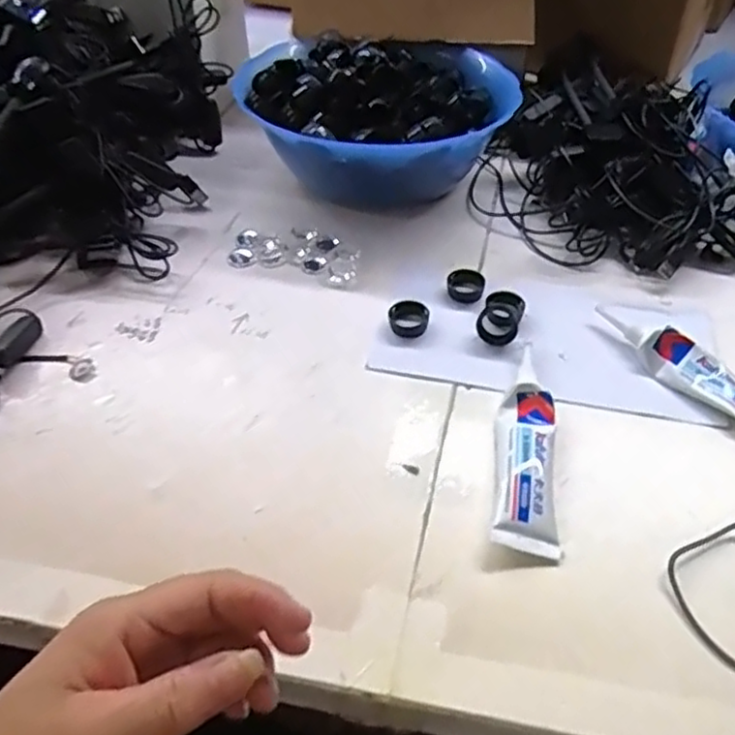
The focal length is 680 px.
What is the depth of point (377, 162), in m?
0.564
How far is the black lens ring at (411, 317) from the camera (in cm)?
48.9
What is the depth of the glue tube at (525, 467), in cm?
40.7
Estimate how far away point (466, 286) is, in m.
0.516
